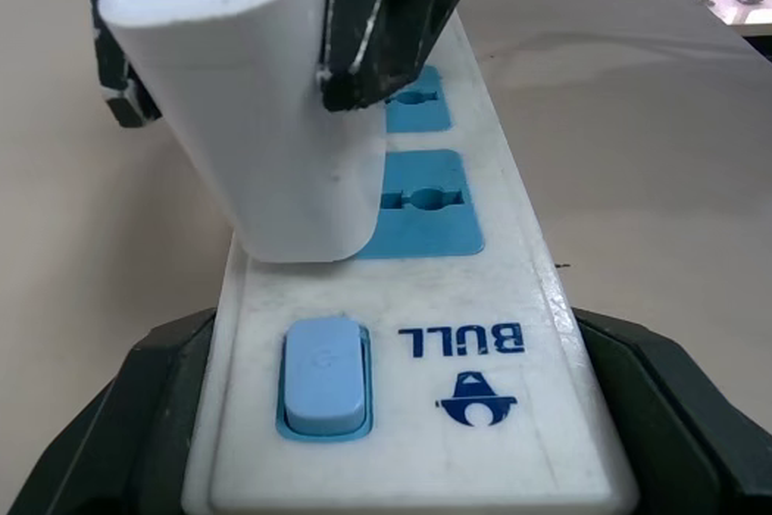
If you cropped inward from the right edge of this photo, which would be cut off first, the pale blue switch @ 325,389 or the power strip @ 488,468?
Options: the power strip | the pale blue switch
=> the power strip
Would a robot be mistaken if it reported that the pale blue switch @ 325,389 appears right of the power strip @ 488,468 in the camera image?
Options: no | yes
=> yes
